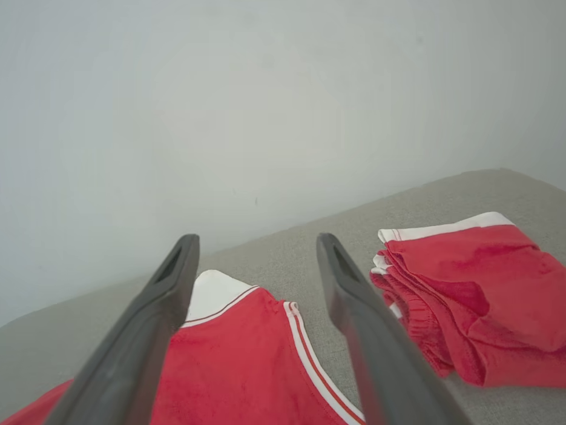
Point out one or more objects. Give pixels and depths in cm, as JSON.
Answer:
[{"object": "garment", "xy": [243, 370], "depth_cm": 28.3}]

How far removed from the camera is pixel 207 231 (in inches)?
26.04

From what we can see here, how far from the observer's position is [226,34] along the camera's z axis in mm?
490

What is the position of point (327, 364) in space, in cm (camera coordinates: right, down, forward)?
(3.9, 13.7, 27.0)

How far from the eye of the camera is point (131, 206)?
0.621m

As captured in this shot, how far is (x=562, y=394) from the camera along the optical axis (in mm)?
208

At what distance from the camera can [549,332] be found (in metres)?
0.198

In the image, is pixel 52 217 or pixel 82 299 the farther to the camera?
pixel 52 217

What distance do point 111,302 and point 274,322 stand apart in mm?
314

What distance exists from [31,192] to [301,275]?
61.5cm

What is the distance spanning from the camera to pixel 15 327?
1.721 ft

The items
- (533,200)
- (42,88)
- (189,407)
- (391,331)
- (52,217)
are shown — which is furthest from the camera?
(52,217)

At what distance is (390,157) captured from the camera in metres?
0.606

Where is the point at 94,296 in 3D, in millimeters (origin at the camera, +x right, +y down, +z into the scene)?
(-344, 154, 519)

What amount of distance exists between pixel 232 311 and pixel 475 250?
26.2 centimetres

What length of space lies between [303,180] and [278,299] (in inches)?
12.53

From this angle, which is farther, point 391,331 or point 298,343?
point 298,343

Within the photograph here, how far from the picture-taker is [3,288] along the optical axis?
0.709 m
